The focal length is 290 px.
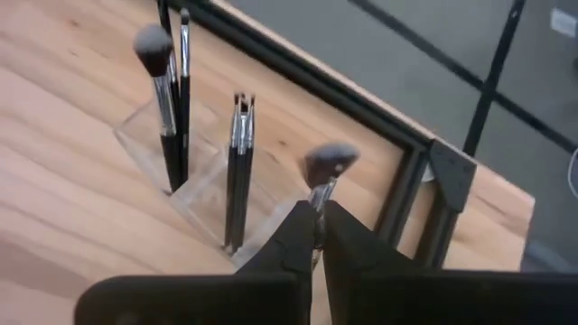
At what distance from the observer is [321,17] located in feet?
4.40

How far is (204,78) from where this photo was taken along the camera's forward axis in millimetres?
290

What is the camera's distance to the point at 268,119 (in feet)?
0.98

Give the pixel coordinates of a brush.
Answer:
(327, 164)

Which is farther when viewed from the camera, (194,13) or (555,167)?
(555,167)

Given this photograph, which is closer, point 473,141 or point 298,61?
point 298,61

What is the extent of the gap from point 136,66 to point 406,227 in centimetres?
31.8

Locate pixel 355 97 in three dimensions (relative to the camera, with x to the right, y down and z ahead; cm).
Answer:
(7.4, -7.0, 31.3)

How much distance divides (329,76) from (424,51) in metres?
1.39

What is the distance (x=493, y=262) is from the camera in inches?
13.17

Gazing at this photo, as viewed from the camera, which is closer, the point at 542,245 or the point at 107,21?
the point at 107,21

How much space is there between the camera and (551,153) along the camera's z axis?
1.54 meters

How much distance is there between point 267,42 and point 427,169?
0.22 m

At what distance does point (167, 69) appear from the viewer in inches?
6.89

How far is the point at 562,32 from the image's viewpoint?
1.74m

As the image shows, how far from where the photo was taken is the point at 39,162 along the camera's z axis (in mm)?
241

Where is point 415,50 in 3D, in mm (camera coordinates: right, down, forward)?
(640, -560, 1442)

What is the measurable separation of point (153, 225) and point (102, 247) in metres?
0.04
